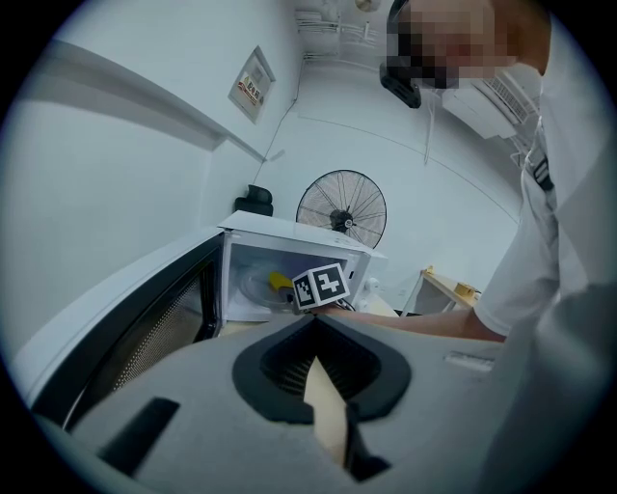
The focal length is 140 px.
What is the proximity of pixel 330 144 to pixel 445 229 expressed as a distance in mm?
1807

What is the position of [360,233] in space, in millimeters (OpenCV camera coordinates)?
(387, -89, 1125)

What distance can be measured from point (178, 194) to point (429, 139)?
8.560 feet

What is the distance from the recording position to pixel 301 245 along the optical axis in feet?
1.042

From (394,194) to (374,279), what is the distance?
4.947 ft

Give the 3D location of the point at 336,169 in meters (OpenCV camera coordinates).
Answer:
(0.283, -0.844, 1.501)

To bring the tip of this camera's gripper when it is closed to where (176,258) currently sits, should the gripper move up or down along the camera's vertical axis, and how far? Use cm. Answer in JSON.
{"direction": "up", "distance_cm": 4.0}

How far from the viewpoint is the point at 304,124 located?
4.679 ft

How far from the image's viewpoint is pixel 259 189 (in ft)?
4.688

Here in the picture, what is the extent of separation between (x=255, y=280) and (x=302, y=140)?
166.0cm

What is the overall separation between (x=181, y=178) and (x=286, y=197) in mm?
1062

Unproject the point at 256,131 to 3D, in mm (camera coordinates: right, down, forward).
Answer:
(-506, -1053, 1103)

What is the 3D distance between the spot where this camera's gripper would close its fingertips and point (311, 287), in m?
0.134

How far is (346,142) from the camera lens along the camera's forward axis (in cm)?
142.6

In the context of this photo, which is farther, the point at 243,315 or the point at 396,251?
the point at 396,251

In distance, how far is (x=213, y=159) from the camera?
90.9 cm

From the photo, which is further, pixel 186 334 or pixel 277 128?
pixel 277 128

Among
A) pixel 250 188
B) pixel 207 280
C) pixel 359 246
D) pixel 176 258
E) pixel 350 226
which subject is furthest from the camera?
pixel 250 188

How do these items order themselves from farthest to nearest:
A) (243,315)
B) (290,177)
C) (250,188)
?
1. (290,177)
2. (250,188)
3. (243,315)

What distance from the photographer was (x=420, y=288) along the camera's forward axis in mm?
1670

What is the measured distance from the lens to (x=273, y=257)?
599 mm

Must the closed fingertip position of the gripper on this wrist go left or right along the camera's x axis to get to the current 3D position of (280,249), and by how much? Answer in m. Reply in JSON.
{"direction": "left", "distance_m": 0.075}

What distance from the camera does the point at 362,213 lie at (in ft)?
3.608

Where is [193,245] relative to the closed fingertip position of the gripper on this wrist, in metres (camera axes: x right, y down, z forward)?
(-0.151, -0.053, 0.038)

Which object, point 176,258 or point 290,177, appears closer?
point 176,258

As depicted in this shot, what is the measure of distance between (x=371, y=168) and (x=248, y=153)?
1.304 meters

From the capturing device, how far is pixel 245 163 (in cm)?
120.8
